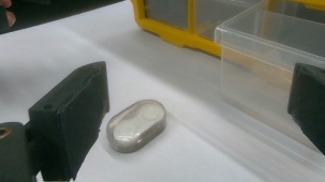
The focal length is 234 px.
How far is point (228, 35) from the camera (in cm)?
19.8
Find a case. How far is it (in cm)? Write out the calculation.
Position in the image: (137, 125)
Opposite edges: (109, 144), (164, 107)
Size in the image = √((164 - 109)² + (144 - 107)²) = 66 px
True size ≈ 6.4 cm
Depth = focal length · true size / size in the image = 234 · 6.4 / 66 = 22.7 cm
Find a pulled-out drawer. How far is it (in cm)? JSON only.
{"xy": [293, 58], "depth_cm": 16.1}
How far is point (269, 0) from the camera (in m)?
0.26
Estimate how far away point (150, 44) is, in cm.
41.0
